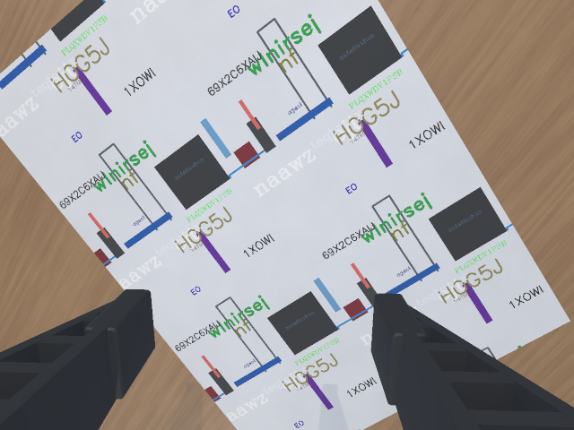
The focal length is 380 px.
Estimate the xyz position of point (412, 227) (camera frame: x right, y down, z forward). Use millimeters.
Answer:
(70, 7, 213)

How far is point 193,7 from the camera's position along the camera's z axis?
19.5cm

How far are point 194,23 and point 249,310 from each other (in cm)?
16.3

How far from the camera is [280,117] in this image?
204 mm

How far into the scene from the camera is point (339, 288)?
0.223m

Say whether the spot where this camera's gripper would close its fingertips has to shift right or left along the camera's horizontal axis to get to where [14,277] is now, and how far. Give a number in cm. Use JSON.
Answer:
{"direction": "left", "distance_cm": 16.1}

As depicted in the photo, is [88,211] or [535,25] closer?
[535,25]

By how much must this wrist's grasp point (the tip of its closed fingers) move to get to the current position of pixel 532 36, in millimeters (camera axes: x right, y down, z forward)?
(130, -122, 72)

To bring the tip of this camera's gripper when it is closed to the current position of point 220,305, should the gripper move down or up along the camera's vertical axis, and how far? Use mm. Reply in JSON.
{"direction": "down", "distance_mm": 22}

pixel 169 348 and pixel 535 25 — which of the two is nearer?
pixel 535 25

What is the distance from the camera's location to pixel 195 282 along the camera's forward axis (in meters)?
0.228

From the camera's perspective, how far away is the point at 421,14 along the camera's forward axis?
0.622ft

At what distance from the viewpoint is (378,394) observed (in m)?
0.237

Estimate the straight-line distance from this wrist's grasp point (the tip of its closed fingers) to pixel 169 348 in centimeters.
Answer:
14.8

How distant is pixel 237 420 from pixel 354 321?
10.4cm

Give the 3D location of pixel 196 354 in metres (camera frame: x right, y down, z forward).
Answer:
(-0.057, 0.088, 0.239)

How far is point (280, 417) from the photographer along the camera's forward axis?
245 millimetres

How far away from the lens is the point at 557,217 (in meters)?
0.207

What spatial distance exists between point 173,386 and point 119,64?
0.197 m

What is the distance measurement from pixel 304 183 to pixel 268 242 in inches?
1.58

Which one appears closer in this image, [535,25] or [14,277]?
[535,25]

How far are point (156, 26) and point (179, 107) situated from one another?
0.137 ft

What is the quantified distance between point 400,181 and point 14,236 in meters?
0.230

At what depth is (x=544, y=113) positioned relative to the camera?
0.196 metres

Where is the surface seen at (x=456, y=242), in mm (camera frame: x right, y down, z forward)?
(95, 15, 213)
